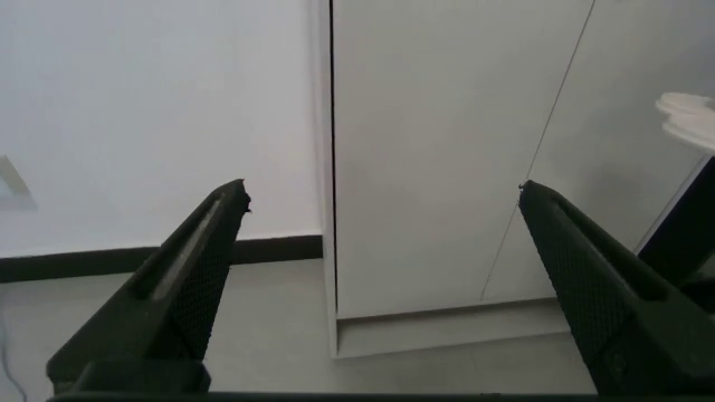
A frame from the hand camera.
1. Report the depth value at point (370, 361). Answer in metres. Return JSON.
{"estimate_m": 0.575}
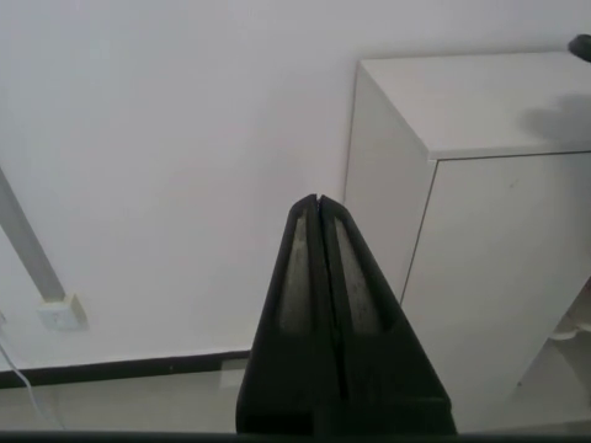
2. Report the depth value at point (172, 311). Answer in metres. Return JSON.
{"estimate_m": 0.731}
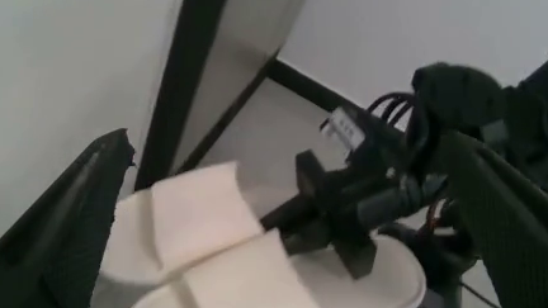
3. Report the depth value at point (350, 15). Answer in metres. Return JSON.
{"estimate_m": 1.058}
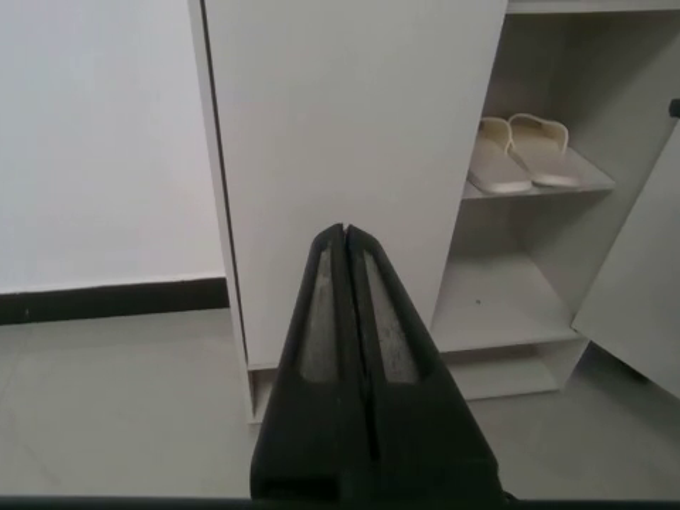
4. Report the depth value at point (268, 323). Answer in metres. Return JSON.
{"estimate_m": 0.473}
